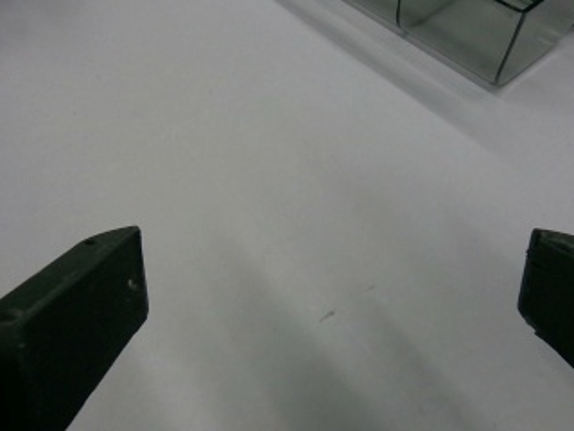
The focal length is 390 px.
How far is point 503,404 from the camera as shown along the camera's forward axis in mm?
121

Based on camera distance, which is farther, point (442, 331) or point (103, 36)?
point (103, 36)

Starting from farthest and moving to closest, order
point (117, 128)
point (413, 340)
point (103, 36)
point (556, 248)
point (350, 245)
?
point (103, 36)
point (117, 128)
point (350, 245)
point (413, 340)
point (556, 248)

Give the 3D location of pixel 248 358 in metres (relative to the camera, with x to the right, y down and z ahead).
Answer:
(-0.014, 0.051, 0.139)

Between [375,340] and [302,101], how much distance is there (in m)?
0.12

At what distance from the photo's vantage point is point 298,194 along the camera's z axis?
170 millimetres

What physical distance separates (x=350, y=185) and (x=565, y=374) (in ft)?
0.33

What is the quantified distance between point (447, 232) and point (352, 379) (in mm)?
67

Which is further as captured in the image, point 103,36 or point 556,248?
point 103,36

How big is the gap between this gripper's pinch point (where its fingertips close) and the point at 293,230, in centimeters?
5.1

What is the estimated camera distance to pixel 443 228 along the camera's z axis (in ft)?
0.50

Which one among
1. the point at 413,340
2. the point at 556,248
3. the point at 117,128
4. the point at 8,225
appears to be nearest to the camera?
the point at 556,248

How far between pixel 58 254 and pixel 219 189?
0.246 feet

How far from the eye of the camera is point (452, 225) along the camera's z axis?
153 millimetres

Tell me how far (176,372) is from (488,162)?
0.15 metres

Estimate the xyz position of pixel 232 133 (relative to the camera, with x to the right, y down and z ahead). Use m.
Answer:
(-0.027, -0.040, 0.193)

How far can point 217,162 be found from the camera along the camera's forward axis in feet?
0.61

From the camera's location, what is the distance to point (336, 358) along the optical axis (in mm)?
135

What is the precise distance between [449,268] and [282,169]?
0.08 m

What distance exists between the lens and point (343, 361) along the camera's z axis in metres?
0.13

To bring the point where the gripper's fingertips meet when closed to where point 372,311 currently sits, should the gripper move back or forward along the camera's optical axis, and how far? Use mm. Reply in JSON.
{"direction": "forward", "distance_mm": 29}

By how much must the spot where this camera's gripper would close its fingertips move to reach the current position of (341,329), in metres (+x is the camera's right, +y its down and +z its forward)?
(0.007, 0.035, 0.028)

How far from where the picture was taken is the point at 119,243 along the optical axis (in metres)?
0.08

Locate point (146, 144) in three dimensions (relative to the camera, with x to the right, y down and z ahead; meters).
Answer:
(-0.070, -0.035, 0.197)

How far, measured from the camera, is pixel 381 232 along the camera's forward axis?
0.512 ft

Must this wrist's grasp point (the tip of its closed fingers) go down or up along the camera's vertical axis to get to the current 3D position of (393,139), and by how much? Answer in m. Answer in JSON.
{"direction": "up", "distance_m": 0.041}

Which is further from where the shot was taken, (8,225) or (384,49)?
(384,49)
